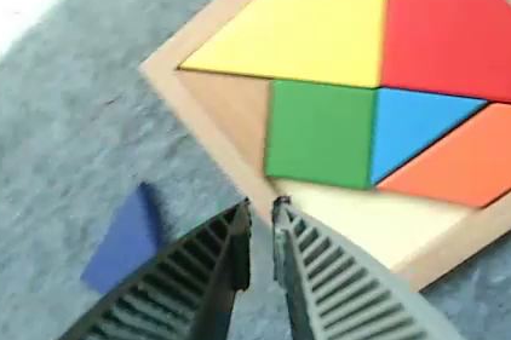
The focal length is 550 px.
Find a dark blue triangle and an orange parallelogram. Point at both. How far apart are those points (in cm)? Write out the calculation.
Dark blue triangle: at (126, 237), depth: about 20.4 cm
Orange parallelogram: at (492, 156), depth: about 18.3 cm
Difference in the image plane: about 13.1 cm
Depth difference = 20.4 - 18.3 = 2.1 cm
Straight-line distance = sqrt(difference in the image plane^2 + depth difference^2) = sqrt(13.1^2 + 2.1^2) = 13.3 cm
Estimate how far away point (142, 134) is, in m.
0.21
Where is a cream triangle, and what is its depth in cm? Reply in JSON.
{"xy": [383, 224], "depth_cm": 19.6}
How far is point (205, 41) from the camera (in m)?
0.20
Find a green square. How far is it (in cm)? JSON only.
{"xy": [321, 132], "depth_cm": 19.0}
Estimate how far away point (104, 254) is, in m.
0.21
